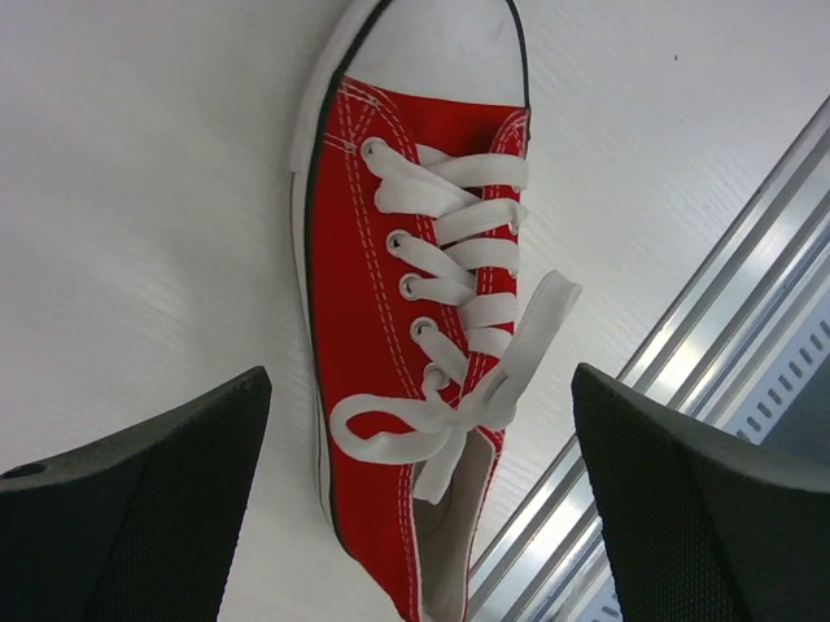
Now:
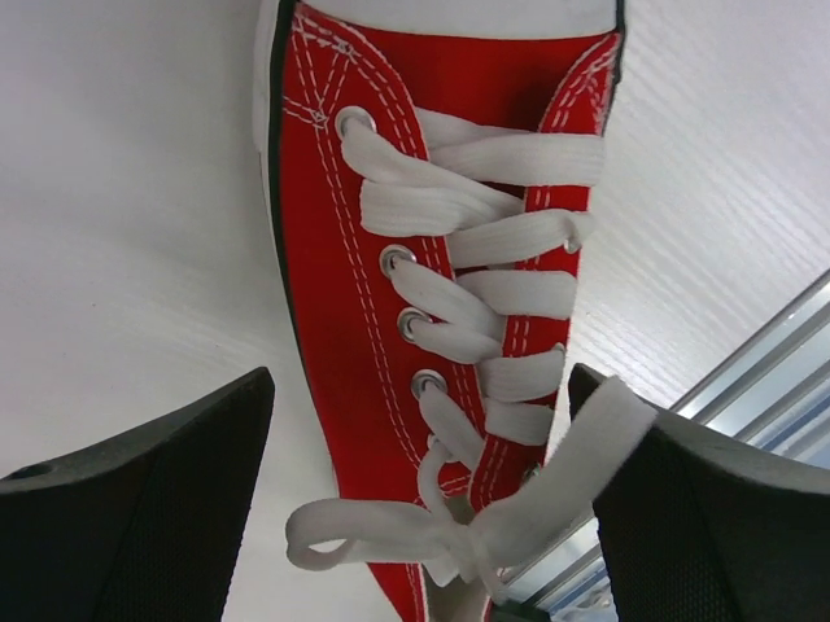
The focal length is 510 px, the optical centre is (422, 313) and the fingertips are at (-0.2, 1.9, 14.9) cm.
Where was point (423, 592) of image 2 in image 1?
[414, 543]
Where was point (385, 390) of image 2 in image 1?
[389, 339]
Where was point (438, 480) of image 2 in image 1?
[438, 393]
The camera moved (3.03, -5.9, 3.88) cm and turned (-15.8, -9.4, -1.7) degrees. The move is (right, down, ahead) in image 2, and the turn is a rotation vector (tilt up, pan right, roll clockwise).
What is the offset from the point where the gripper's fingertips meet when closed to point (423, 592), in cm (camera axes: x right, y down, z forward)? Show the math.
In image 1: (414, 543)
Lens distortion: small
Corrected for the turn = (414, 543) rotated by (15.8, 9.4, 1.7) degrees = (492, 391)
Parallax in y = 391 − 592 = -201 px
Pixels from centre = 391 − 313 = 78 px
Depth = (focal length × move down − pixels from centre × move ahead) ÷ parallax = (510 × (-5.9) − 78 × 3.88) ÷ (-201) = (-3009 − 302.64) ÷ (-201) = -3311.64 ÷ (-201) = 16.5 cm
Right of the camera = (x − centre x) × depth ÷ focal length = (423 − 422) × 16.5 ÷ 510 = 0.0 cm
Down from the camera = (y − centre y) × depth ÷ focal length = (592 − 313) × 16.5 ÷ 510 = 9.0 cm
From the fingertips = (right, down, depth) − fingertips = (0.0, 9.0, 16.5) − (-0.2, 1.9, 14.9) = (0.2, 7.1, 1.6) cm
Between the fingers? no
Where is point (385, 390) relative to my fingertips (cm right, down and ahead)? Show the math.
In image 1: (389, 339)
Lens distortion: small
Corrected for the turn = (389, 339) rotated by (15.8, 9.4, 1.7) degrees = (475, 196)
Parallax in y = 196 − 390 = -194 px
Pixels from centre = 196 − 313 = -117 px
Depth = (focal length × move down − pixels from centre × move ahead) ÷ parallax = (510 × (-5.9) − (-117) × 3.88) ÷ (-194) = (-3009 − (-453.96)) ÷ (-194) = -2555.04 ÷ (-194) = 13.2 cm
Right of the camera = (x − centre x) × depth ÷ focal length = (385 − 422) × 13.2 ÷ 510 = -1.0 cm
Down from the camera = (y − centre y) × depth ÷ focal length = (390 − 313) × 13.2 ÷ 510 = 2.0 cm
From the fingertips = (right, down, depth) − fingertips = (-1.0, 2.0, 13.2) − (-0.2, 1.9, 14.9) = (-0.8, 0.1, -1.7) cm
Between the fingers? maybe
